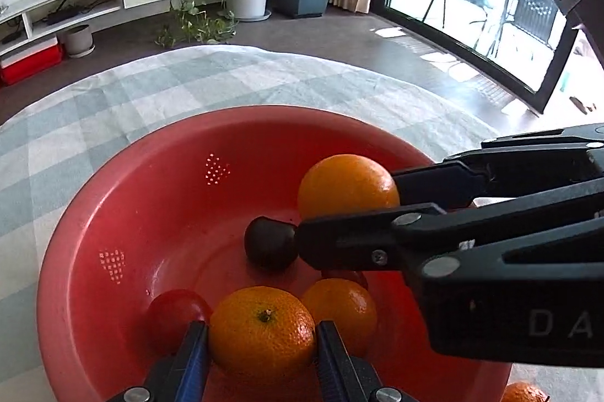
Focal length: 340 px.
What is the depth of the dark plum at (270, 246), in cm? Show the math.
Physical span ≈ 2.7 cm
Edges: (265, 270), (277, 220)
Apparent span = √((277 - 265)² + (270 - 220)²) = 51 px
Distance = focal length · physical span / apparent span = 340 · 2.7 / 51 = 18.0 cm
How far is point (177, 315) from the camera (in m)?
0.138
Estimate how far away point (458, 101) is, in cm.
128.2
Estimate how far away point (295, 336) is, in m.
0.106
